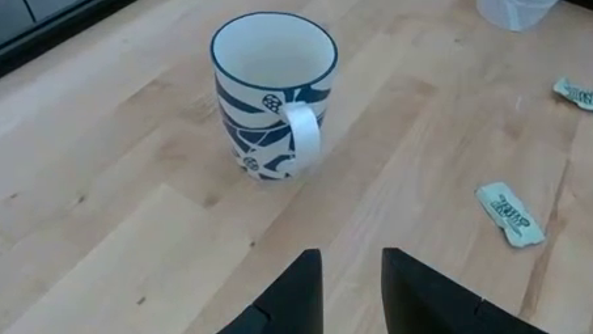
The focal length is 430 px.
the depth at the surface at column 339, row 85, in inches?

17.2in.

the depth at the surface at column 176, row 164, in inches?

14.1in.

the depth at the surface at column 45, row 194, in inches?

13.0in.

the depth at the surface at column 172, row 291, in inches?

11.4in.

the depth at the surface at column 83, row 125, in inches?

14.9in.

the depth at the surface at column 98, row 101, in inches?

15.7in.

